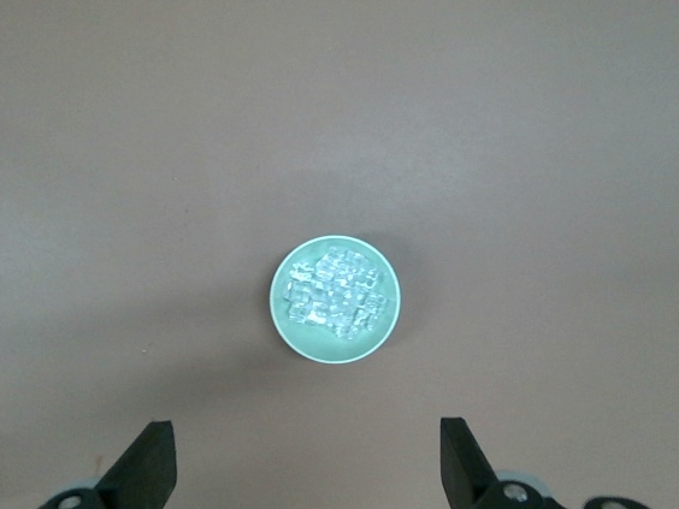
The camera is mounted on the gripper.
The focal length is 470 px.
closer one (point <497, 493>, the bowl at <336, 349>):
point <497, 493>
point <273, 237> depth from viewpoint (cm):
52.8
point <326, 505> z-depth (cm):
55.4
depth at point <13, 81> (cm):
50.6
depth of point <423, 237> (cm):
53.4
camera range to point <663, 305> (cm):
54.9
